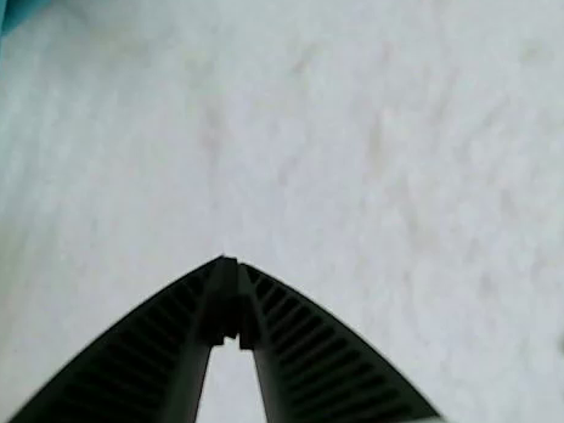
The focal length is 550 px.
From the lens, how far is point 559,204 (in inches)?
8.07

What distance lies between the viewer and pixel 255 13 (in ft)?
0.578

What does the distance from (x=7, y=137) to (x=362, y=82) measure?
120 millimetres

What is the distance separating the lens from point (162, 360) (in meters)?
0.098

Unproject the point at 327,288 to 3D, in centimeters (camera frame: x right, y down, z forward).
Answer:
(1.7, 2.9, 20.7)

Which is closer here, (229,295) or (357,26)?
(229,295)

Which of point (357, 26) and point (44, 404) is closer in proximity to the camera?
point (44, 404)

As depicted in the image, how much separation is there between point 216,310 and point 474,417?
157mm

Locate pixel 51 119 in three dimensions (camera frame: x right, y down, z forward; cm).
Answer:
(-7.6, -3.0, 17.9)

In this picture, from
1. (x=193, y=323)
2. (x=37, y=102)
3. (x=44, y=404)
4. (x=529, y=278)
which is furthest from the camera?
(x=529, y=278)

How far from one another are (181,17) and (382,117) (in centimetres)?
7.5

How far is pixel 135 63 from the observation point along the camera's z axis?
17.7 centimetres

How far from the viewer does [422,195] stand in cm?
19.9

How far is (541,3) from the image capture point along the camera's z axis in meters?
0.183

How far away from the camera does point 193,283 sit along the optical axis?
0.123m

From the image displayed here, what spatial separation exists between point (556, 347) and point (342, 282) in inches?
3.58

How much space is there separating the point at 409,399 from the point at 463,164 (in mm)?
126

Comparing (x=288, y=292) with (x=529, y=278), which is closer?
(x=288, y=292)

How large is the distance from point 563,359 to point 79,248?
19.1cm

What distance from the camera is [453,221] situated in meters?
0.203

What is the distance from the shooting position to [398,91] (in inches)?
7.39

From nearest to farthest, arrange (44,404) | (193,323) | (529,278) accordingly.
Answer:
(44,404) < (193,323) < (529,278)

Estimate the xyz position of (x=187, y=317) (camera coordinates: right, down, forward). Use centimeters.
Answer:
(-1.9, 2.1, 10.9)
